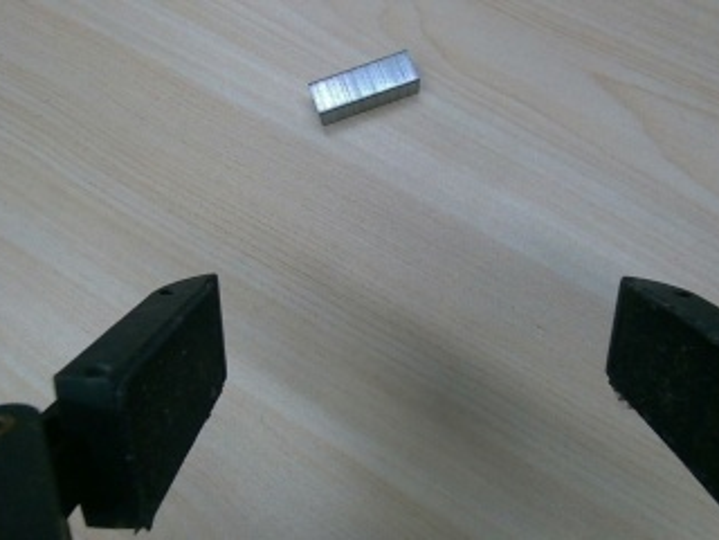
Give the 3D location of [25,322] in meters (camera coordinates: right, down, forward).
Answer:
(-0.111, 0.018, 0.165)

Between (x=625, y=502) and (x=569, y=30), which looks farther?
(x=569, y=30)

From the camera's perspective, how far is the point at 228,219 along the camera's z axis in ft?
0.54

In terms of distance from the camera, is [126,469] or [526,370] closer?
[126,469]

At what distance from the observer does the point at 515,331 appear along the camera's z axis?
0.492ft

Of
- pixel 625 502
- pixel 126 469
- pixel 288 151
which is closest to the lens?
pixel 126 469

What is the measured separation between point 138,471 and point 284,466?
87 mm

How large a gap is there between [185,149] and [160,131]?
1.2cm

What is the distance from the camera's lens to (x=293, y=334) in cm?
15.6

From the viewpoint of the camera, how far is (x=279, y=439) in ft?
0.49

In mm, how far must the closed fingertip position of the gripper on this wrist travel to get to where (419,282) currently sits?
44

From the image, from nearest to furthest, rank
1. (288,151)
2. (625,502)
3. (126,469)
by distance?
1. (126,469)
2. (625,502)
3. (288,151)

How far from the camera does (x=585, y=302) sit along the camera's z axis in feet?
0.49

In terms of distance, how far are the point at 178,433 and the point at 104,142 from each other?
13.6cm

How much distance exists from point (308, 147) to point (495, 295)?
80 millimetres

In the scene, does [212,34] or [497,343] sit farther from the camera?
[212,34]

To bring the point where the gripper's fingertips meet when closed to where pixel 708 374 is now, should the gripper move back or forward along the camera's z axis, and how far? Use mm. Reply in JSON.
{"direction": "back", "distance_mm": 42}

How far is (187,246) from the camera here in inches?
6.49

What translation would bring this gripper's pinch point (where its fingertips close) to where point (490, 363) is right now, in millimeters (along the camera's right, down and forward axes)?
(28, 22, 37)

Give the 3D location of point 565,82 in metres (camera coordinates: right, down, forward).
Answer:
(0.071, -0.065, 0.165)

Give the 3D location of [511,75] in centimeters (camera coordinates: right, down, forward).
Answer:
(5.3, -6.7, 16.7)

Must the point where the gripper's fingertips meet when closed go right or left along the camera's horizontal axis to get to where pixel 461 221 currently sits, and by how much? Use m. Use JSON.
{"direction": "right", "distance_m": 0.021}

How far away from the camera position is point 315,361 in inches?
6.04

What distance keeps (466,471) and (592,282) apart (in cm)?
7.0

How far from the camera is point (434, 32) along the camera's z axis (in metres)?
0.17

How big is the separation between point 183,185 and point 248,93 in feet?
0.13

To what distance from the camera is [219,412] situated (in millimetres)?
153
